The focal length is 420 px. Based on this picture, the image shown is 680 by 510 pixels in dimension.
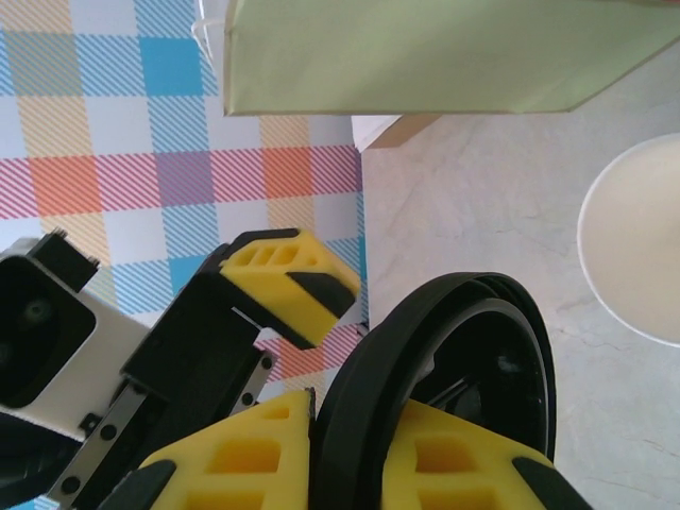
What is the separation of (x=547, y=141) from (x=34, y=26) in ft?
2.260

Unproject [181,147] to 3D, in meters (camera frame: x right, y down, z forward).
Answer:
(-0.251, -0.178, 0.678)

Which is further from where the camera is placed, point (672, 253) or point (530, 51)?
point (530, 51)

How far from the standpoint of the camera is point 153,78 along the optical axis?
648 mm

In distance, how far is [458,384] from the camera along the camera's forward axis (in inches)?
4.88

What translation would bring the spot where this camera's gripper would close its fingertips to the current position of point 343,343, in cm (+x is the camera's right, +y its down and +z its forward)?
(1.6, 14.1, 75.1)

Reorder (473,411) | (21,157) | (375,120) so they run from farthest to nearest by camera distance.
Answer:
(21,157) → (375,120) → (473,411)

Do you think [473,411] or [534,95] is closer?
[473,411]

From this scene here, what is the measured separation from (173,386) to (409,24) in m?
0.196

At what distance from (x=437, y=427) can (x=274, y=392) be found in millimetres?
779

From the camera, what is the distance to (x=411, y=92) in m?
0.257

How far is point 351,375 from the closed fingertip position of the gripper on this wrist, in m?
0.028

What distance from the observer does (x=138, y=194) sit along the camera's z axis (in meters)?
0.666

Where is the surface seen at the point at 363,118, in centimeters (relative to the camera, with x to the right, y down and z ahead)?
(3.7, -17.8, 53.7)

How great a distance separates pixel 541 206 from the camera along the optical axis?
368 mm

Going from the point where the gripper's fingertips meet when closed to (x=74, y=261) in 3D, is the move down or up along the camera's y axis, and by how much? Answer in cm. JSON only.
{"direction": "up", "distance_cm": 3.3}

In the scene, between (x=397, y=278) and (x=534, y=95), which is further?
(x=397, y=278)

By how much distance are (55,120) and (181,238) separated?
24.7cm

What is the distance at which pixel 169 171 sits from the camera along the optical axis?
677 mm

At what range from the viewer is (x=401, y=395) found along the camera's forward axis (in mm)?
68

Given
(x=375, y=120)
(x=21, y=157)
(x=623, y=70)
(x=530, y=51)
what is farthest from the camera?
(x=21, y=157)

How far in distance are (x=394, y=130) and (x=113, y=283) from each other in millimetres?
502

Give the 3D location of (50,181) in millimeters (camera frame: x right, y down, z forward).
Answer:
(-427, -113, 620)

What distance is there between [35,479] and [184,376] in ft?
0.323

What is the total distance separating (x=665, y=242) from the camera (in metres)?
0.189

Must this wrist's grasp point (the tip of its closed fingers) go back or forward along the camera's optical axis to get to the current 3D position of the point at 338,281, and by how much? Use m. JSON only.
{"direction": "forward", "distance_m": 0.056}

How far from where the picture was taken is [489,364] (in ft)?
0.399
